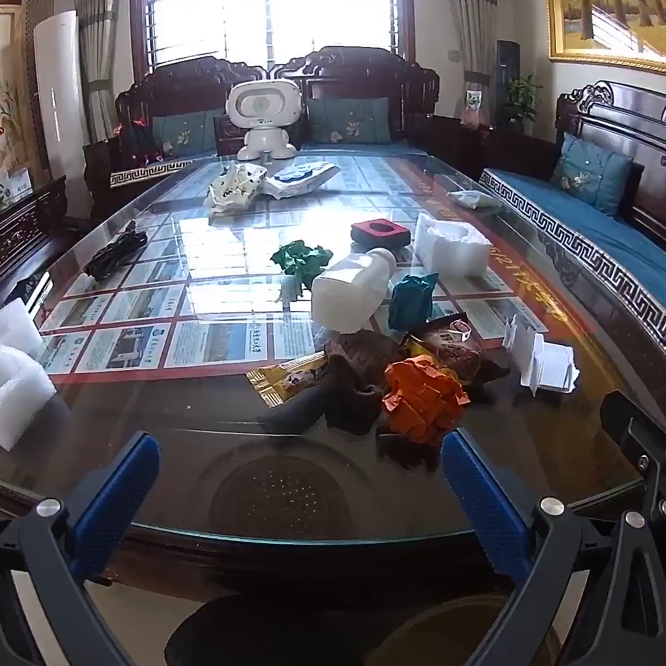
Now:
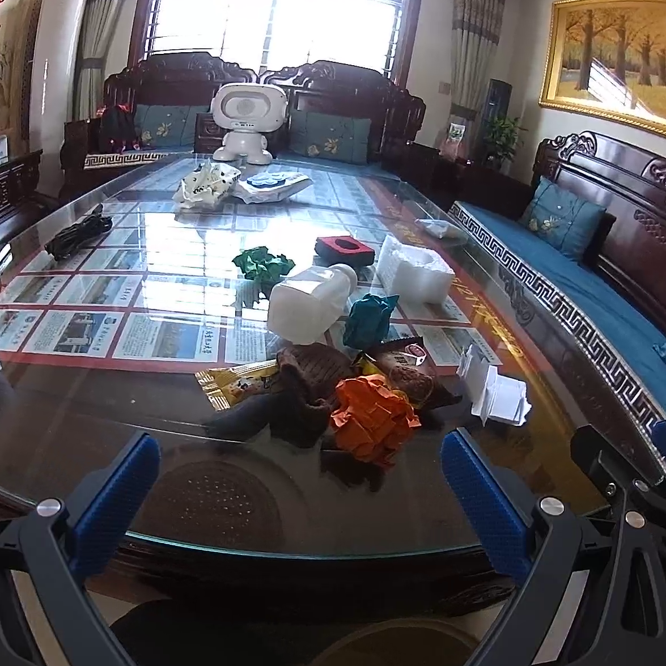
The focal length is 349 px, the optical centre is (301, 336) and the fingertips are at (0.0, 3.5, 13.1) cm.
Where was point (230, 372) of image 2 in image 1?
[280, 368]
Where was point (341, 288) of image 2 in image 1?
[380, 272]
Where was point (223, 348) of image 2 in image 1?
[271, 345]
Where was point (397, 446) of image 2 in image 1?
[449, 425]
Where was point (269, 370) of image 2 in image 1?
[318, 362]
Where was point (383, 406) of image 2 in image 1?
[431, 387]
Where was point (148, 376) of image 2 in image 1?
[201, 381]
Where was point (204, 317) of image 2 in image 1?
[251, 316]
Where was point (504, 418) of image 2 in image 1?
[554, 386]
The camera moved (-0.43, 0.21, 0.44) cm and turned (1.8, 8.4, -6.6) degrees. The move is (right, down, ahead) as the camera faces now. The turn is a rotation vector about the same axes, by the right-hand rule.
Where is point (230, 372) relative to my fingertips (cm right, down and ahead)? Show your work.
Match in image 1: (280, 368)
Lens distortion: small
Without the rotation = (280, 368) rotated by (-1.8, -8.4, 6.6) degrees = (223, 374)
Parallax in x = 223 - 230 = -7 px, too small to triangulate
Depth by eye ≈ 24.2 cm
Right of the camera = (x - centre x) · depth / focal length = (230 - 301) · 24.2 / 349 = -4.9 cm
Down from the camera = (y - centre y) · depth / focal length = (372 - 336) · 24.2 / 349 = 2.5 cm
From the fingertips = (right, down, depth) - fingertips = (-4.9, 2.5, 24.2) - (0.0, 3.5, 13.1) = (-4.9, -1.0, 11.1) cm
Is that point where the fingertips would close? no
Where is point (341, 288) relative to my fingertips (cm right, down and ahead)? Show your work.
Match in image 1: (380, 272)
Lens distortion: small
Without the rotation = (380, 272) rotated by (-1.8, -8.4, 6.6) degrees = (333, 291)
Parallax in x = 333 - 341 = -8 px, too small to triangulate
Depth by eye ≈ 35.2 cm
Right of the camera = (x - centre x) · depth / focal length = (341 - 301) · 35.2 / 349 = 4.0 cm
Down from the camera = (y - centre y) · depth / focal length = (288 - 336) · 35.2 / 349 = -4.8 cm
From the fingertips = (right, down, depth) - fingertips = (4.0, -4.8, 35.2) - (0.0, 3.5, 13.1) = (4.0, -8.3, 22.1) cm
Is that point where the fingertips would close? no
